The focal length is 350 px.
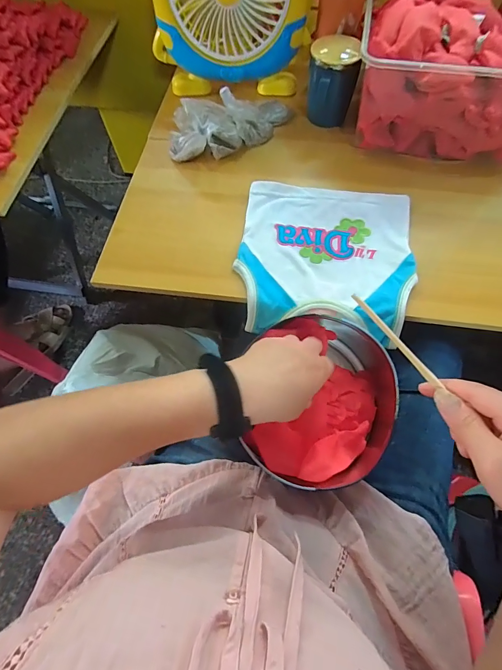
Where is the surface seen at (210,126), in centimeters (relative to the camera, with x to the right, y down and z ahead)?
(-6.4, -33.0, 54.8)

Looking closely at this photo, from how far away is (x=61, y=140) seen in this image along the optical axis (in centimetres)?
134.4

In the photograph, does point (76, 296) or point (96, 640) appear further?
point (76, 296)

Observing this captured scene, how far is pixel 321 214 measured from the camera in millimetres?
505

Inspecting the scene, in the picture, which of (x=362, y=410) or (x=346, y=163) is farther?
(x=346, y=163)

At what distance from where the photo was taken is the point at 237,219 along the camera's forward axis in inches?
20.01

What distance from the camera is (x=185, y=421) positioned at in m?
0.278

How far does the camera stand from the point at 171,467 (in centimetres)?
40.5

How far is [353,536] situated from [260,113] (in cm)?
61.8

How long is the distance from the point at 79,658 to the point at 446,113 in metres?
0.661

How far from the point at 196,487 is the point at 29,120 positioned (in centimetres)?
68.0

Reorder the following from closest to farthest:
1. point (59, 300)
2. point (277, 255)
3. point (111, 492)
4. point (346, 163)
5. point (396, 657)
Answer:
point (396, 657), point (111, 492), point (277, 255), point (346, 163), point (59, 300)

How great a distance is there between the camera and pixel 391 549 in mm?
357

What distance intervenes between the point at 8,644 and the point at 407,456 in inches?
15.55

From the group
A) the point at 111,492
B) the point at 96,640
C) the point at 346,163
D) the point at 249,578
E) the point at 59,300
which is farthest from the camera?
the point at 59,300

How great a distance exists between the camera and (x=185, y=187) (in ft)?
1.749

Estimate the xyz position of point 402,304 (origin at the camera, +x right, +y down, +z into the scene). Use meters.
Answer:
(0.190, -0.039, 0.434)

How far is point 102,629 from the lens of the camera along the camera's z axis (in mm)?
200

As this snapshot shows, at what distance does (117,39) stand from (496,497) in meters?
1.084

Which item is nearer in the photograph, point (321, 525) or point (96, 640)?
point (96, 640)

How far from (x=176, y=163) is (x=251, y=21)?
24.3cm

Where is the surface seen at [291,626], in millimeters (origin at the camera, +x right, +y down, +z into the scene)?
(26, 190, 226)

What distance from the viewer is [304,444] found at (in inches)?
15.89
